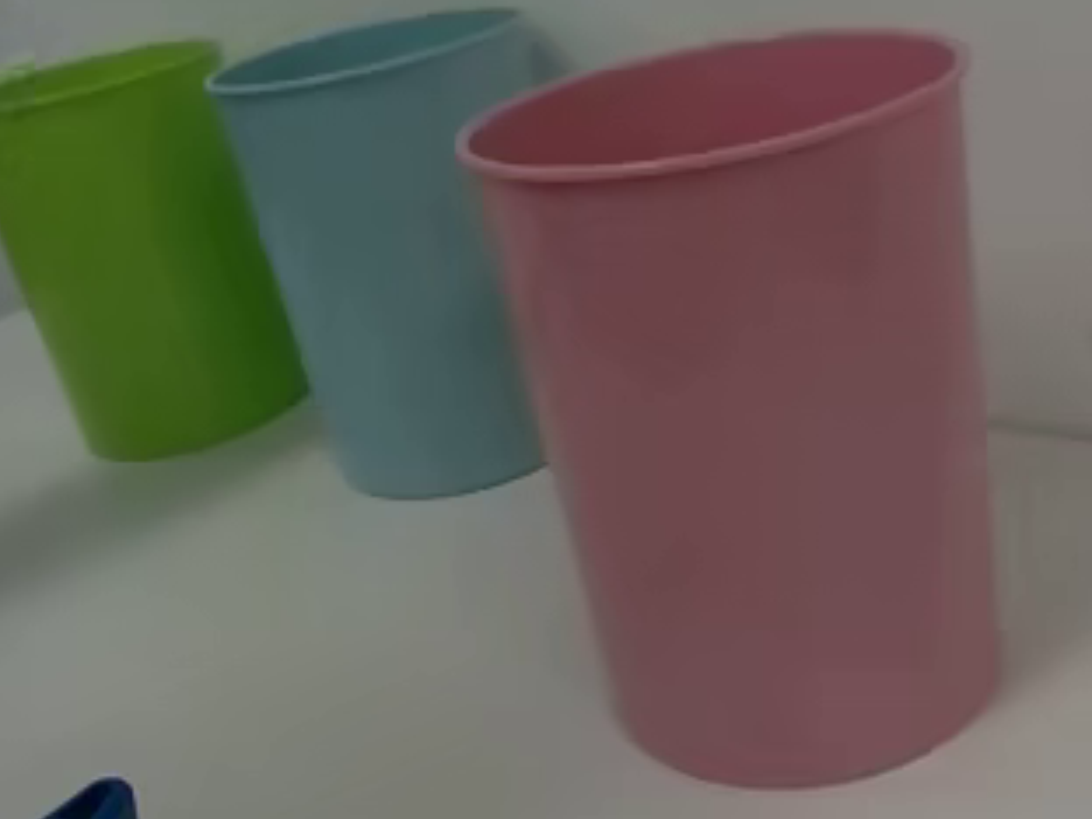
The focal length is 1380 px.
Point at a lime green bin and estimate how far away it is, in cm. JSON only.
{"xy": [124, 215], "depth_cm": 72.1}
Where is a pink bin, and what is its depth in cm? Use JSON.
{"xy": [754, 341], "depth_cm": 37.3}
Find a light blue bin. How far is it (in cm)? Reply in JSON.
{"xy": [386, 271], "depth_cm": 60.8}
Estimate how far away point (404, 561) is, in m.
0.631
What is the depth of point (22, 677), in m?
0.605
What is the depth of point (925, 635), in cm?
43.9
